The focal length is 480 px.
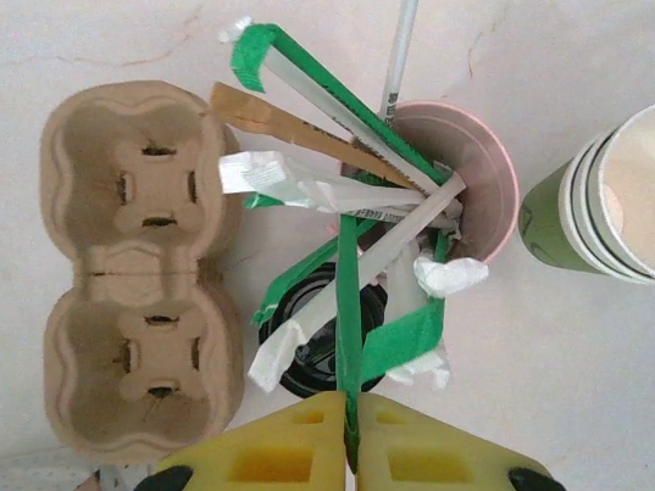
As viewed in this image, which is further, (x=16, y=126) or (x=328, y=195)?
(x=16, y=126)

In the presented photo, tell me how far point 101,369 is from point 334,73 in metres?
0.261

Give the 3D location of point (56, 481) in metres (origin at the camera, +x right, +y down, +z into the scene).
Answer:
(-0.155, 0.135, 0.277)

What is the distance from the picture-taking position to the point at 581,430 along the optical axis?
34.2 centimetres

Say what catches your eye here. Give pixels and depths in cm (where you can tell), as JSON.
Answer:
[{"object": "green-wrapped straw", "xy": [347, 318]}, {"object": "table", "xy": [566, 416], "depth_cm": 34.3}, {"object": "pink cup", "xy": [481, 184], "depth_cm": 28.6}]

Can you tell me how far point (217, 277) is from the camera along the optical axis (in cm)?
30.1

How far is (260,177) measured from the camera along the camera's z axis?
164 millimetres

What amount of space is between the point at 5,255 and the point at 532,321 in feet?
1.287

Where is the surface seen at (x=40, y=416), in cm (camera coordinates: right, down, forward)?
(-20.7, 12.3, 35.0)

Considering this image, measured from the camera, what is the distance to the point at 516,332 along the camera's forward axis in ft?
1.142

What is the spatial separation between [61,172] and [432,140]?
0.218 m

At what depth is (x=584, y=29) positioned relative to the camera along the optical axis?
0.365 m

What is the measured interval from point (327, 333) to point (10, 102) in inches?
11.64

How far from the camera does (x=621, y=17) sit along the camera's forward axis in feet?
1.199

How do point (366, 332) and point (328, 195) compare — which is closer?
point (328, 195)

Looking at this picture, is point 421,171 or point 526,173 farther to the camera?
point 526,173

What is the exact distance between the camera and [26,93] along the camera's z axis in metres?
0.368

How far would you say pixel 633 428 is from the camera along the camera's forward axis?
0.342m
